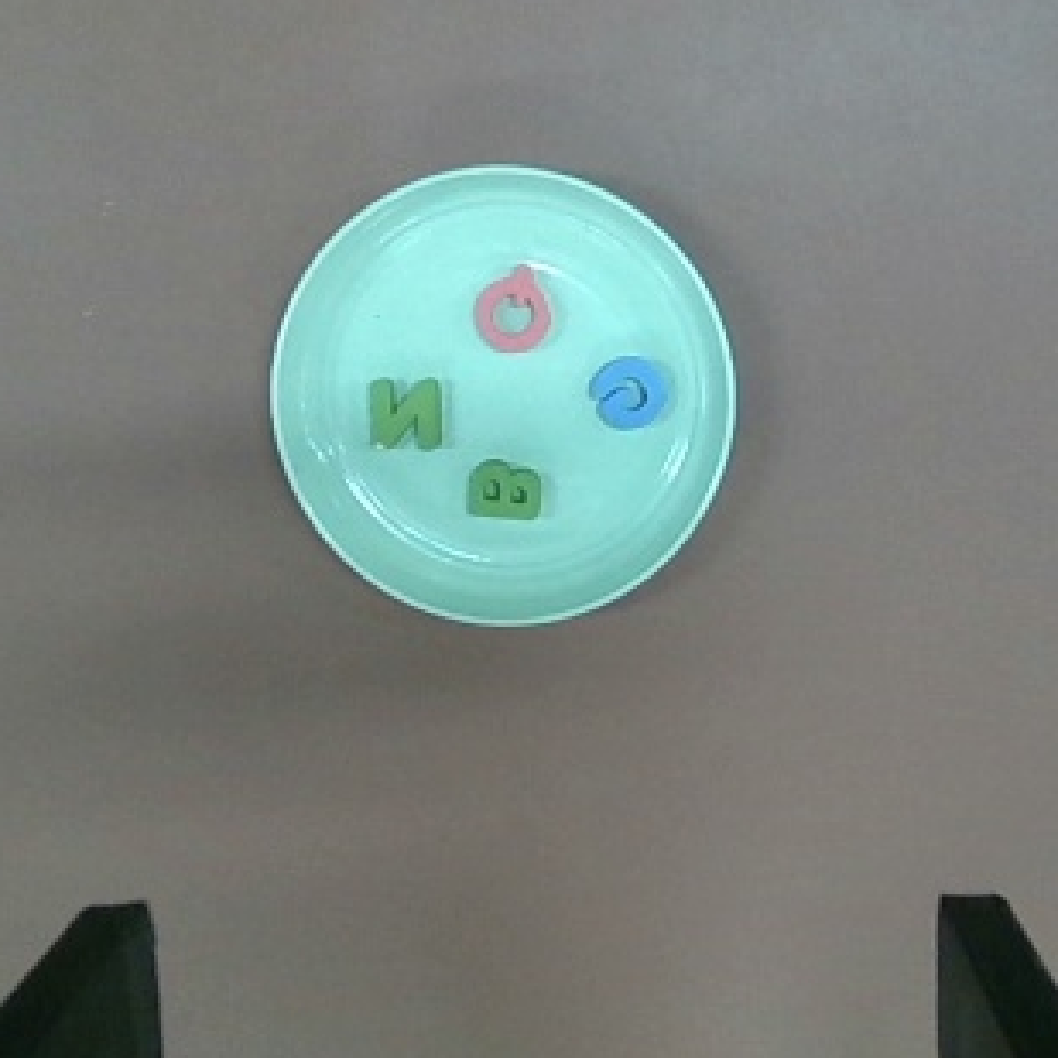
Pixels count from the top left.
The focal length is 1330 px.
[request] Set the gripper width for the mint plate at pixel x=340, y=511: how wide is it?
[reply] 20.0 cm wide.
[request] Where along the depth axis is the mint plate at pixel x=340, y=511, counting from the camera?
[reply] About 58.2 cm.
